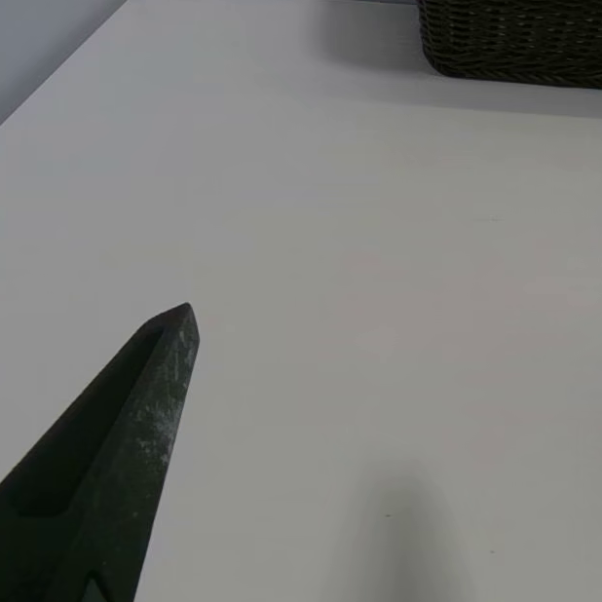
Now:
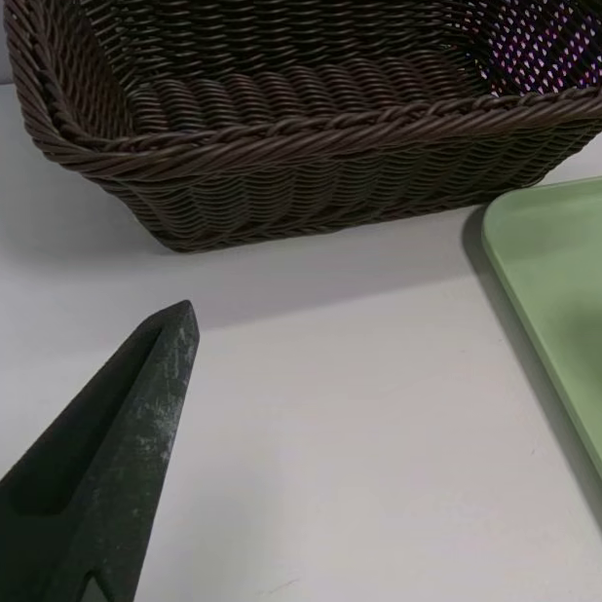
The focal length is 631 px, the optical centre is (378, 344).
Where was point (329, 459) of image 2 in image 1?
[539, 179]
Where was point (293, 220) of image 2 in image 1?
[539, 59]
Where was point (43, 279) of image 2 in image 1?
[349, 73]
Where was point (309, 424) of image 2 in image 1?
[527, 161]
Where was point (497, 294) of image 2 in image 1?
out of view
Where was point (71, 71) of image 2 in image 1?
out of view
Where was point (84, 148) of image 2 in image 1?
out of view
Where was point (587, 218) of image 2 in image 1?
out of view
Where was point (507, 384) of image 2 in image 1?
out of view
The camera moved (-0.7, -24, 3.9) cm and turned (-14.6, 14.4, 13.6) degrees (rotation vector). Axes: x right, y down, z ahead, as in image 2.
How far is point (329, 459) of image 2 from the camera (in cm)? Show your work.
Match in image 1: (539, 179)
Lens distortion: small
Corrected for the turn = (539, 179) rotated by (14.6, -14.4, -13.6) degrees = (319, -20)
Parallax in y = -20 - 459 = -479 px
Pixels from centre = -20 - 344 = -364 px
Depth = (focal length · move down - pixels from centre · move ahead) / parallax = (631 · (-24) - (-364) · 3.9) / (-479) = (-15144 - (-1419.6)) / (-479) = -13724.4 / (-479) = 28.7 cm
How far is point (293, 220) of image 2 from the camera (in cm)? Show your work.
Match in image 1: (539, 59)
Lens distortion: small
Corrected for the turn = (539, 59) rotated by (14.6, -14.4, -13.6) degrees = (288, -172)
Parallax in y = -172 - 220 = -392 px
Pixels from centre = -172 - 344 = -516 px
Depth = (focal length · move down - pixels from centre · move ahead) / parallax = (631 · (-24) - (-516) · 3.9) / (-392) = (-15144 - (-2012.4)) / (-392) = -13131.6 / (-392) = 33.5 cm
